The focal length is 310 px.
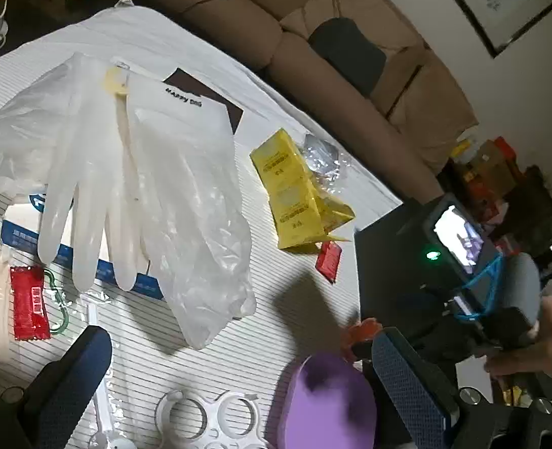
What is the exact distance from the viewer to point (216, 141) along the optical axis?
276mm

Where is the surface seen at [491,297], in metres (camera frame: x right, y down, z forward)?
(0.159, 0.050, 0.183)

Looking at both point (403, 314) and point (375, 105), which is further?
point (375, 105)

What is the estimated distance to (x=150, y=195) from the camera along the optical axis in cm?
18.4

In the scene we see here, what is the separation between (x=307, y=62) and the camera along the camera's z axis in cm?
103.4

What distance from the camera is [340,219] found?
37.2 centimetres

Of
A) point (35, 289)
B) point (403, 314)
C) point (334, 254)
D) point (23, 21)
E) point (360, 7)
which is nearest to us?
point (35, 289)

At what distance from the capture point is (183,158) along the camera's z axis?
0.23 metres

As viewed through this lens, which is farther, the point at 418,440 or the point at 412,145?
the point at 412,145

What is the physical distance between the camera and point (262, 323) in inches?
10.77

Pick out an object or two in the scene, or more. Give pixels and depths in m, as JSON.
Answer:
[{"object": "white spoon", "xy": [109, 439], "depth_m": 0.126}, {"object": "green carabiner", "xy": [60, 302], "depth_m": 0.162}, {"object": "purple lid", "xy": [327, 424], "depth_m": 0.255}, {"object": "blue box", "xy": [66, 241], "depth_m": 0.158}, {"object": "brown sofa", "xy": [294, 44], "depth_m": 1.078}, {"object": "black container", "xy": [390, 267], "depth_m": 0.398}]

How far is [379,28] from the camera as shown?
48.40 inches

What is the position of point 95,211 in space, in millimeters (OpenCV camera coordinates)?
(-105, -9, 161)

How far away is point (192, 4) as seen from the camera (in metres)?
0.77

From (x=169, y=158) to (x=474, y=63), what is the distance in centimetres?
213.1

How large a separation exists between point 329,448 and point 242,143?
0.38 meters

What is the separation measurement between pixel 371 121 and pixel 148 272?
46.85 inches

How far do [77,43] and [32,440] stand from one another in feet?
1.39
